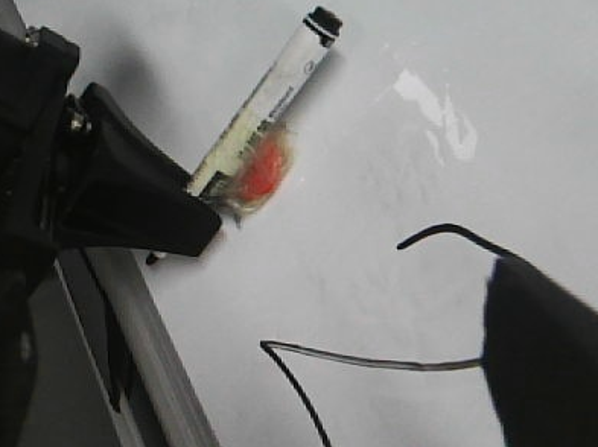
Question: Exercise: find the lateral displacement from the fingertips to the digit at (378, 361). Use cm.
Answer: 4.2 to the right

Question: How far is the digit at (378, 361) from where the picture was taken (cm)? Digits only.
Answer: 26.9

Question: Vertically, in the tool's frame, how far is it from the tool tip's line to the digit at (378, 361) (cm)?
Answer: 10.6 down

